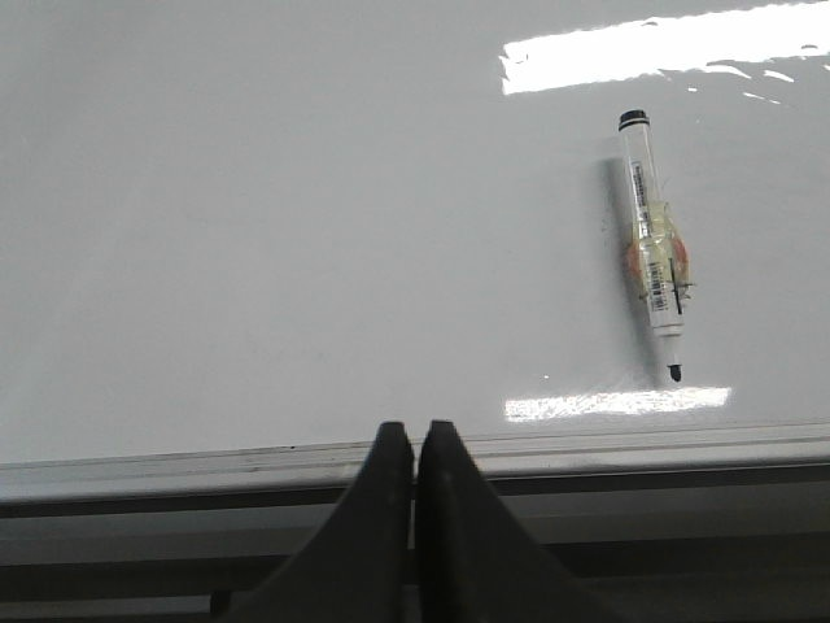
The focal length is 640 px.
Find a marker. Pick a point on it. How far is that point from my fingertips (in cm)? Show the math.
Where the fingertips would meet: pixel (413, 467), depth ≈ 11.6 cm
Marker: pixel (662, 252), depth ≈ 30.9 cm
Ahead = object depth - fingertip depth = 30.9 - 11.6 = 19.3 cm
Right of the fingertips ≈ 11.9 cm
Down from the fingertips ≈ -4.9 cm
Total distance = √(ahead² + right² + down²) = √(19.3² + 11.9² + (-4.9)²) = 23.2 cm
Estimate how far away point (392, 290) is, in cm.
34.3
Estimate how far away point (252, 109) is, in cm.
38.4
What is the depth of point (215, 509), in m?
0.321
